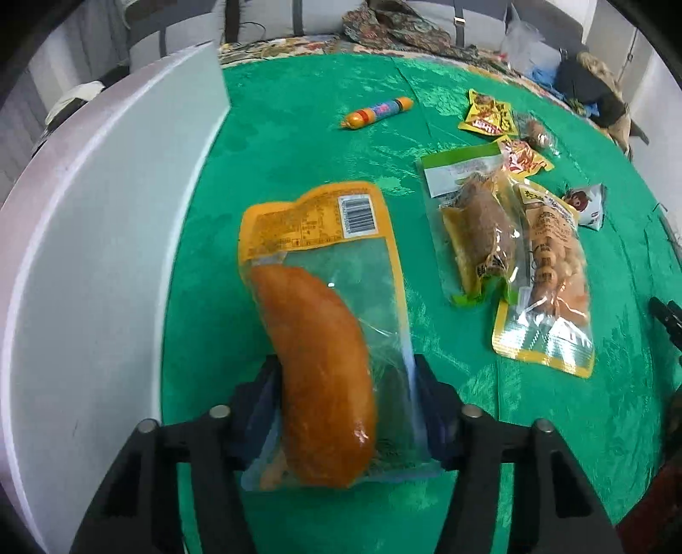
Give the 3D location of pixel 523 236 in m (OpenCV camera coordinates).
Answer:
(0.113, -0.035, 0.135)

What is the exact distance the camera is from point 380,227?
4.59 inches

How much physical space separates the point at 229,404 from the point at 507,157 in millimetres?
264

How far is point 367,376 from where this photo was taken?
0.09 meters

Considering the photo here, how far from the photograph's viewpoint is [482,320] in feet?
0.45

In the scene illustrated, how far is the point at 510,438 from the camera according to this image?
6.1 cm

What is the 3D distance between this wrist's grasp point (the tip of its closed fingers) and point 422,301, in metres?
0.05

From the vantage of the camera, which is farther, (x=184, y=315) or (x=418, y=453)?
(x=184, y=315)

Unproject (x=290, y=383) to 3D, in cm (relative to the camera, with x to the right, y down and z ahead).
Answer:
(-2.0, 3.4, 9.1)

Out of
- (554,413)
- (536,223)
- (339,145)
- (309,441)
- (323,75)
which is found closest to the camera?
(309,441)

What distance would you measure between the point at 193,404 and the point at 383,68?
469 mm

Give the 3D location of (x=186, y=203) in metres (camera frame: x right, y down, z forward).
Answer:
(-0.124, -0.070, 0.172)

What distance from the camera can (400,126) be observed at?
215 millimetres

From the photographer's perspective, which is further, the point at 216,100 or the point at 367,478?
the point at 216,100

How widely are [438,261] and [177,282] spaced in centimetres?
16.5

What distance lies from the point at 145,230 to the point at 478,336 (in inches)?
8.50

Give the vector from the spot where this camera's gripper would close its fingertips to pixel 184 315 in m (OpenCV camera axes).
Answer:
(-0.095, -0.021, 0.005)

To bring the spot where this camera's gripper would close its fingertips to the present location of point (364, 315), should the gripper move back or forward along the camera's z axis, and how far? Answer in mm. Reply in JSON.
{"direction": "back", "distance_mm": 23}

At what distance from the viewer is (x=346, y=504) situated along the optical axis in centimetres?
9.7

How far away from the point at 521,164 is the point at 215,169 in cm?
27.7

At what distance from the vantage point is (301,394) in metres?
0.09

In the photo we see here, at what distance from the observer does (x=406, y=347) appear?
10.2 centimetres

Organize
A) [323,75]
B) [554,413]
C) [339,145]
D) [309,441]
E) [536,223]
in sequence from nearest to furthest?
1. [309,441]
2. [554,413]
3. [536,223]
4. [339,145]
5. [323,75]

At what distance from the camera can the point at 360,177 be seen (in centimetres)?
18.1

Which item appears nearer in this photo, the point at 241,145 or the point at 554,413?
the point at 554,413

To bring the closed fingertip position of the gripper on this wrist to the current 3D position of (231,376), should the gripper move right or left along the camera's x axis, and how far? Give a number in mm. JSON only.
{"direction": "left", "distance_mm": 59}

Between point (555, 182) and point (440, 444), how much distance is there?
0.29 m
